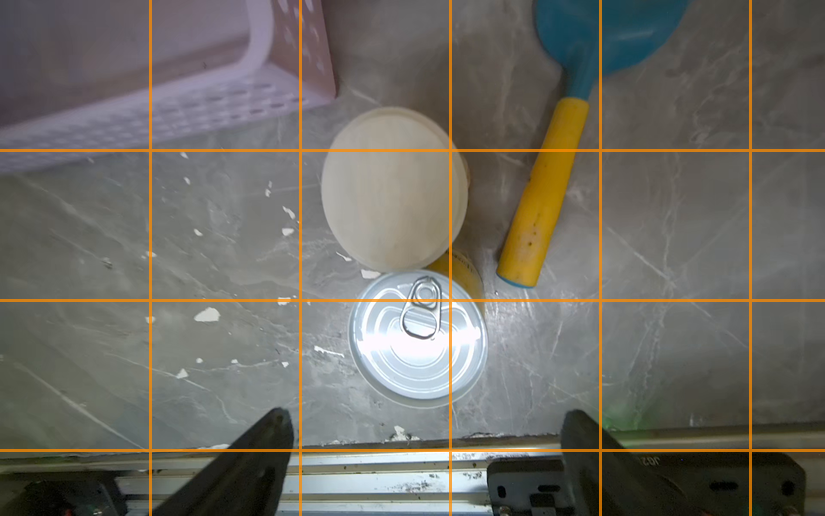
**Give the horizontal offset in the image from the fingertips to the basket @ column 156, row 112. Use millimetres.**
135 millimeters to the left

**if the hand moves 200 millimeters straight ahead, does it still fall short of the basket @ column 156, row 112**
No

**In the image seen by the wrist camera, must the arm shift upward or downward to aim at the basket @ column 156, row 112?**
Up

